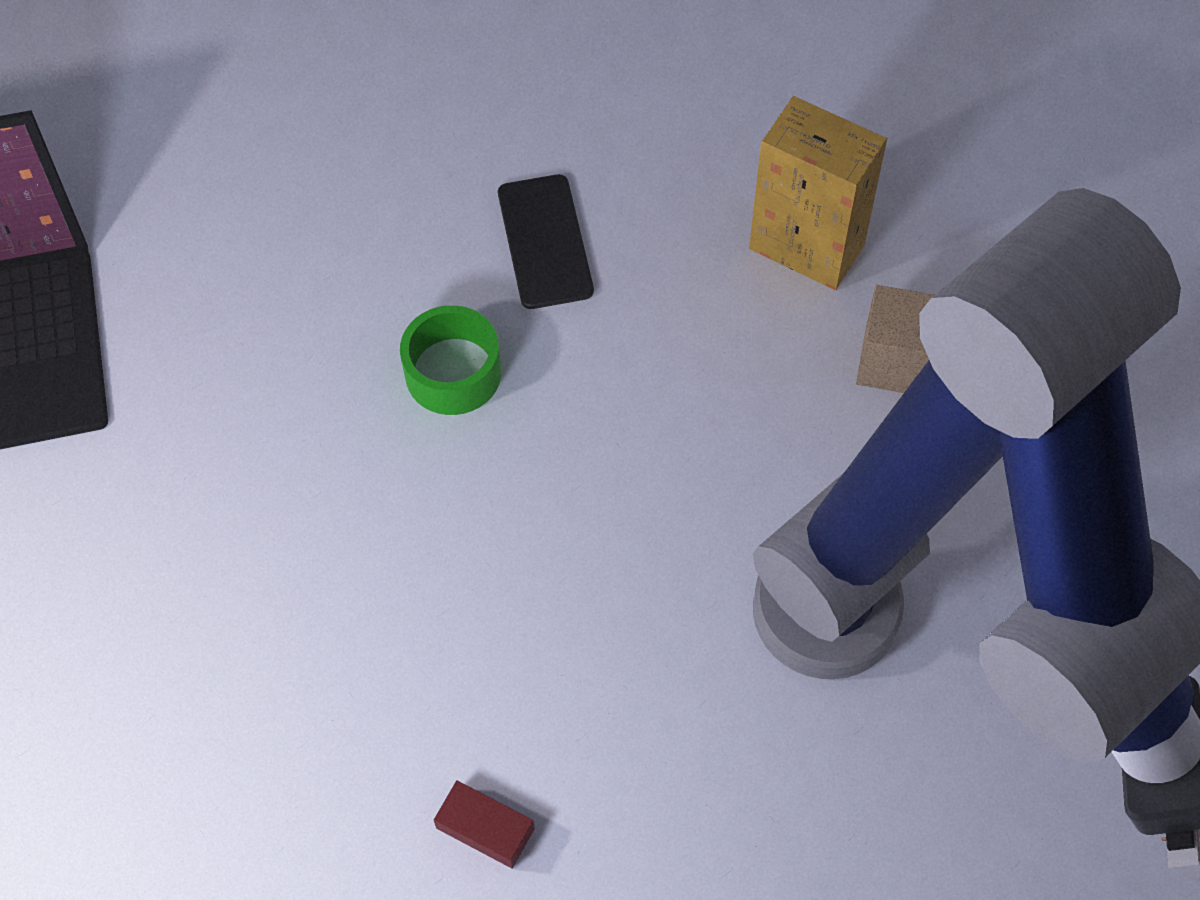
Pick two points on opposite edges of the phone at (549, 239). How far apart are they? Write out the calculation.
Physical span ~ 7.2 cm
Endpoints: (510, 249), (580, 233)
Span in the image = sqrt((580 - 510)**2 + (249 - 233)**2) = 72 px
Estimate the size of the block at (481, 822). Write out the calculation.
Physical span ~ 7.7 cm
Endpoints: (443, 802), (524, 845)
Span in the image = sqrt((524 - 443)**2 + (845 - 802)**2) = 92 px
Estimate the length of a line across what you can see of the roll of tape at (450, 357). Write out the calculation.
Physical span ~ 10.4 cm
Endpoints: (443, 306), (458, 414)
Span in the image = sqrt((458 - 443)**2 + (414 - 306)**2) = 109 px
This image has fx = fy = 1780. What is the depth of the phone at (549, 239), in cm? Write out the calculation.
Distance = focal length * physical span / span in the image = 1780 * 7.2 / 72 = 178.0 cm
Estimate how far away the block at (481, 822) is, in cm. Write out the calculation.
Distance = focal length * physical span / span in the image = 1780 * 7.7 / 92 = 149.0 cm
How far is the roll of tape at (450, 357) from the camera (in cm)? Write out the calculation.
Distance = focal length * physical span / span in the image = 1780 * 10.4 / 109 = 169.8 cm
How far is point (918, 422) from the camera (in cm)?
114.8
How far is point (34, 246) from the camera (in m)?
1.746
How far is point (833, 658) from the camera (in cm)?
153.4
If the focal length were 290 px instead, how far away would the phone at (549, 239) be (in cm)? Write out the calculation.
Distance = focal length * physical span / span in the image = 290 * 7.2 / 72 = 29.0 cm
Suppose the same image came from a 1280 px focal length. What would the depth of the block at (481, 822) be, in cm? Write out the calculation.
Distance = focal length * physical span / span in the image = 1280 * 7.7 / 92 = 107.1 cm
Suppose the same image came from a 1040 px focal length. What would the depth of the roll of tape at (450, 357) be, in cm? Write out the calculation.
Distance = focal length * physical span / span in the image = 1040 * 10.4 / 109 = 99.2 cm
